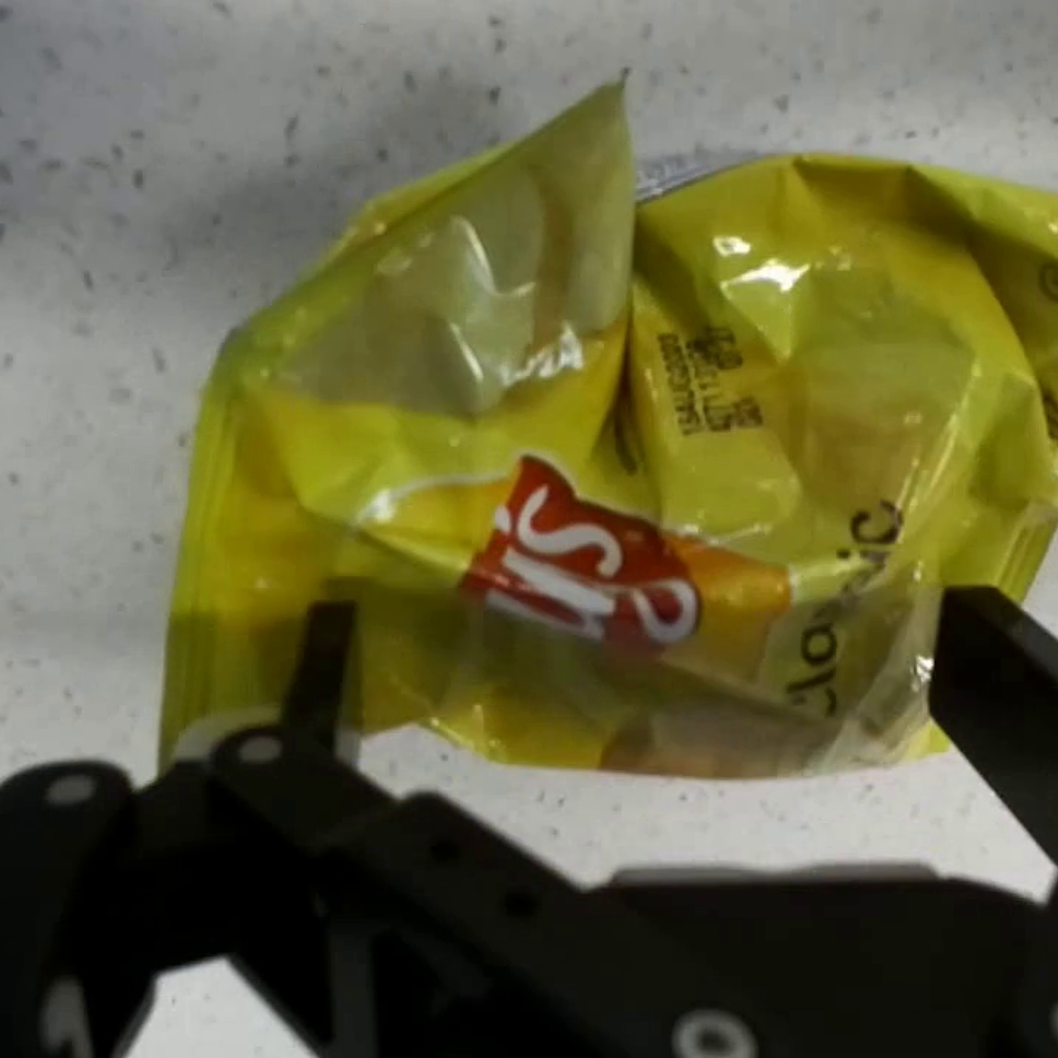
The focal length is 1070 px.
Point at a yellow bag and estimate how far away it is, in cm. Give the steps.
Location: (642, 435)
Edges: (690, 773), (710, 173)
Size in pixels = sqrt((710 - 690)**2 + (773 - 173)**2) = 600 px
Real size ~ 8.5 cm
Depth = focal length * real size / size in pixels = 1070 * 8.5 / 600 = 15.2 cm
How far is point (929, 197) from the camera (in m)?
0.14
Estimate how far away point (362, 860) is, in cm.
8.8
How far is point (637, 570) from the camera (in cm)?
14.0
